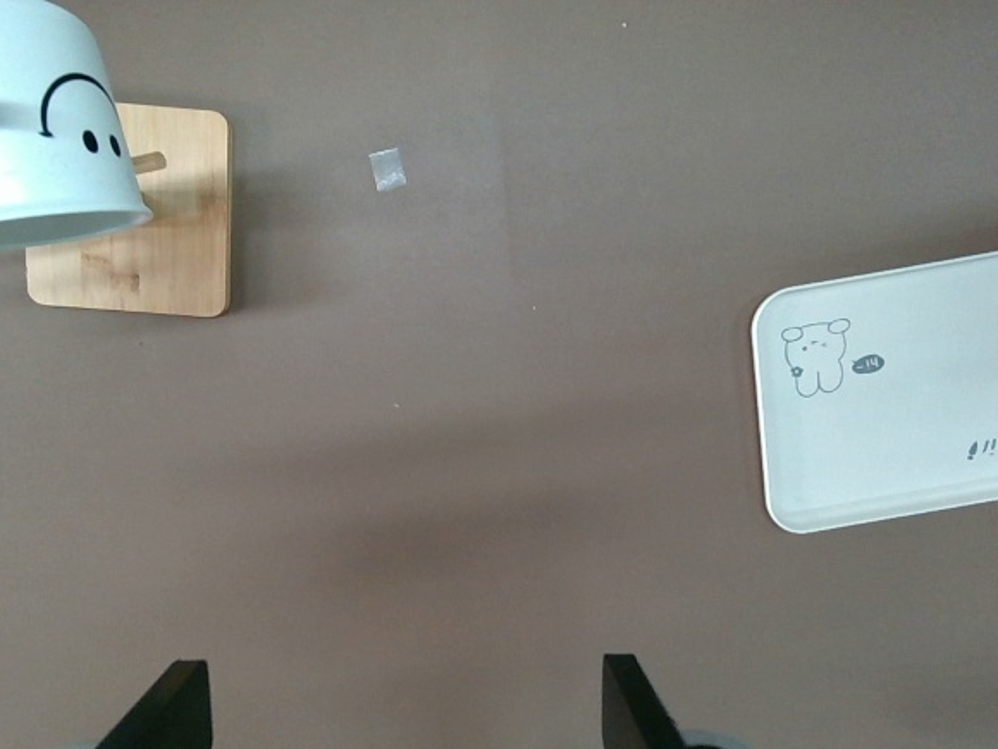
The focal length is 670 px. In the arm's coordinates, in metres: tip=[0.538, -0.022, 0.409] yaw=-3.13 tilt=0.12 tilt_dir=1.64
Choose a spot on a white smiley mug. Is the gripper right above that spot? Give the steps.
White smiley mug: pixel (12, 129)
Going straight down, the gripper lands at: (436, 392)
Gap right in the image ≈ -0.159 m
Gap up in the image ≈ 0.156 m
Image right, in the arm's axes = (cos(yaw), sin(yaw)) = (cos(-3.13), sin(-3.13)) = (-1.000, -0.012)
Image up, in the arm's axes = (-sin(yaw), cos(yaw)) = (0.012, -1.000)
Move = gap right × image right + gap up × image up = -0.159 × (-1.000, -0.012) + 0.156 × (0.012, -1.000) = (0.161, -0.154) m
Target = tip + move = (0.538, -0.022) + (0.161, -0.154) = (0.699, -0.176) m
Distance to move = √(0.161² + (-0.154)²) = 0.223 m
Lined up (within 0.02 m)? 0.223 ≥ 0.02, so no
